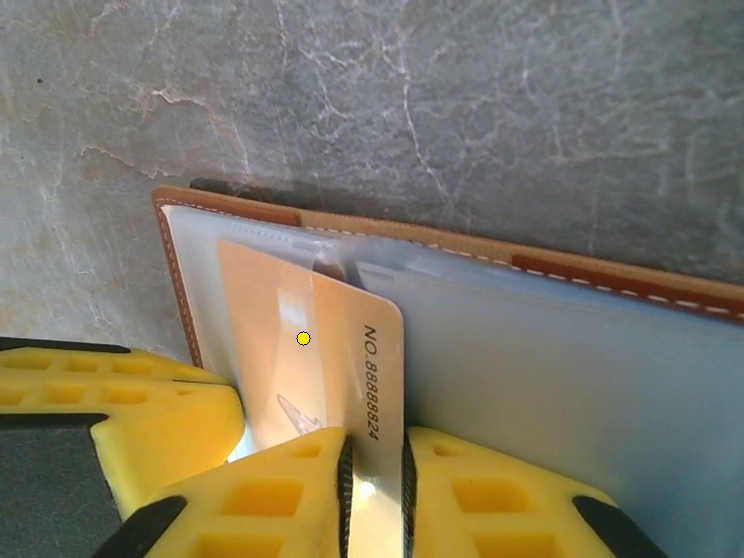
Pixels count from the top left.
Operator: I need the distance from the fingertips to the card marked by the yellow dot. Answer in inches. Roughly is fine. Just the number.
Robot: 1
